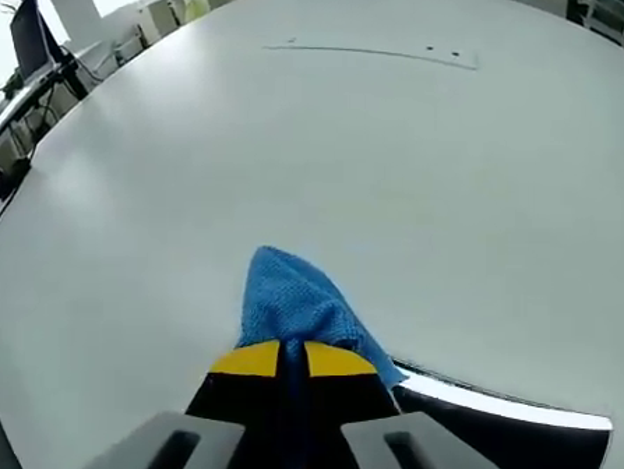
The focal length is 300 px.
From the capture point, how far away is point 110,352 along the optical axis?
0.484 ft

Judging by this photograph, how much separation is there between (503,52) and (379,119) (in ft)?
0.898

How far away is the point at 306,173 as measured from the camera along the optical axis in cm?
20.6

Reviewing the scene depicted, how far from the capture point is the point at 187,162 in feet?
0.780

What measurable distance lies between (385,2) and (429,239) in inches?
22.56

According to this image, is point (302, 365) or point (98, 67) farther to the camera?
point (98, 67)

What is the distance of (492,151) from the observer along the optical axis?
0.193m

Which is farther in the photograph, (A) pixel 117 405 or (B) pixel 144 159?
(B) pixel 144 159

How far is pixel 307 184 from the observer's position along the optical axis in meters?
0.200

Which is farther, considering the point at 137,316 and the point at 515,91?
the point at 515,91

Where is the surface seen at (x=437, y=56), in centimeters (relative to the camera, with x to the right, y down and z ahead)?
(16.1, -21.0, 28.7)

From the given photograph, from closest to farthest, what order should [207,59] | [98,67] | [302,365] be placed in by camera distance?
[302,365] < [207,59] < [98,67]

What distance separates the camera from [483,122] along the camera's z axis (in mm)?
212

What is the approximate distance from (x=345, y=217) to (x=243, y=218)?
0.067 m

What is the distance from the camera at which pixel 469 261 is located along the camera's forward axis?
0.151 m

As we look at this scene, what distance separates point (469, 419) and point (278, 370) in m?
0.096

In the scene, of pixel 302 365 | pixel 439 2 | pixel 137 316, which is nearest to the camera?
pixel 302 365

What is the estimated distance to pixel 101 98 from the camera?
427 mm

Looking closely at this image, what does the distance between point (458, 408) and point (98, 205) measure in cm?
31.9

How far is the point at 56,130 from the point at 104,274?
19.51 inches

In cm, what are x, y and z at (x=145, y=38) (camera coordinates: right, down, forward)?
(-264.6, -321.4, 344.6)

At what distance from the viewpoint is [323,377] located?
85mm

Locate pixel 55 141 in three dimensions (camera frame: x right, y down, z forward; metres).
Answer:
(-0.476, -0.168, 0.372)
